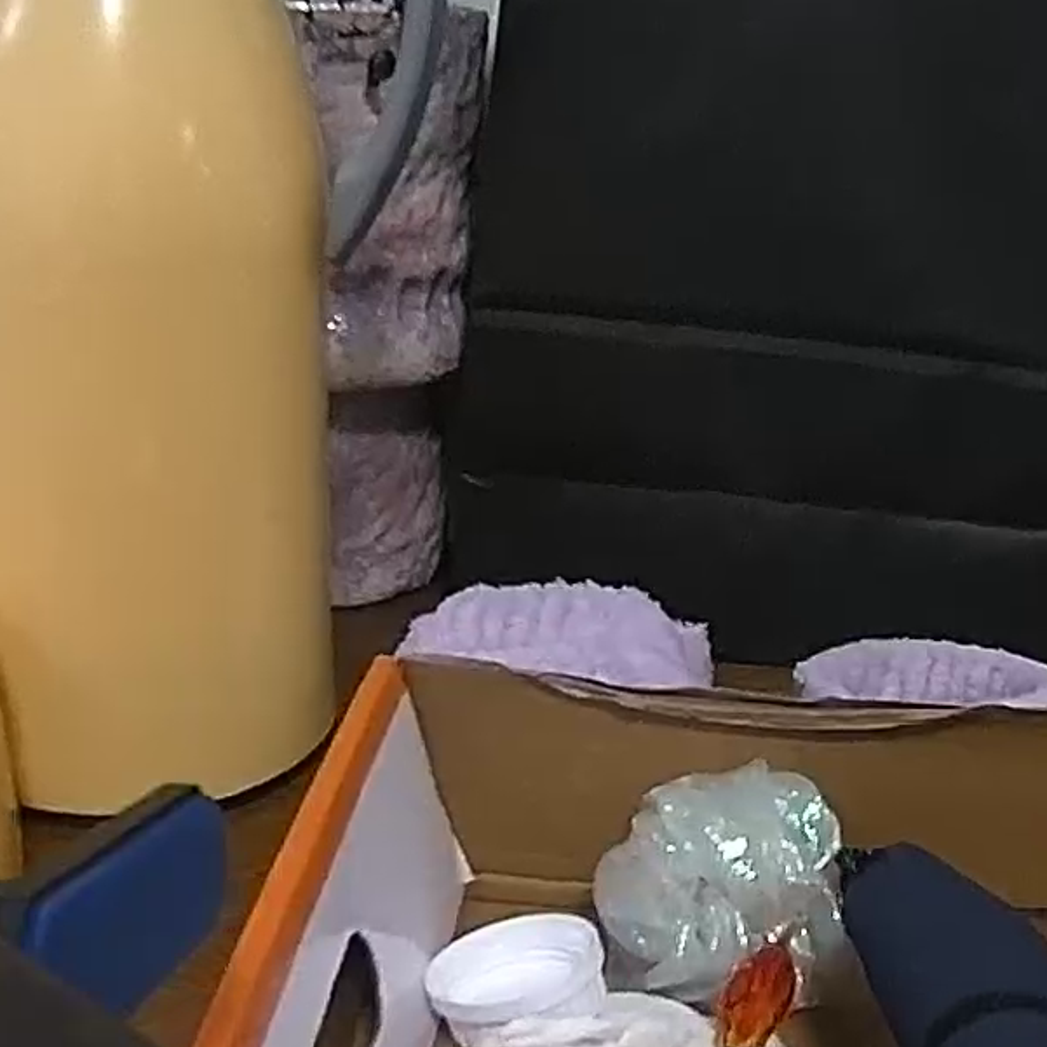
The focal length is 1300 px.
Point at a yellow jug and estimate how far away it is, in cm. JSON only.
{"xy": [110, 349], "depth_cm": 32.0}
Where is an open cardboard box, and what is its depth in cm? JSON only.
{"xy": [964, 767], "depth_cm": 32.4}
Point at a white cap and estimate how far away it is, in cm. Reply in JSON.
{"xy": [513, 974], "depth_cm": 27.2}
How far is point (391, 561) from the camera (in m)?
0.519
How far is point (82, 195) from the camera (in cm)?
30.7
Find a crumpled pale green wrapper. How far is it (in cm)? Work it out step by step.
Pixel: (725, 866)
Endpoints: (594, 915), (838, 857)
Size in pixels = √((838 - 594)² + (915 - 857)²) = 251 px
Actual size ≈ 5.8 cm
Depth = focal length · actual size / size in pixels = 1300 · 5.8 / 251 = 30.0 cm
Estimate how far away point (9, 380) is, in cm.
31.3
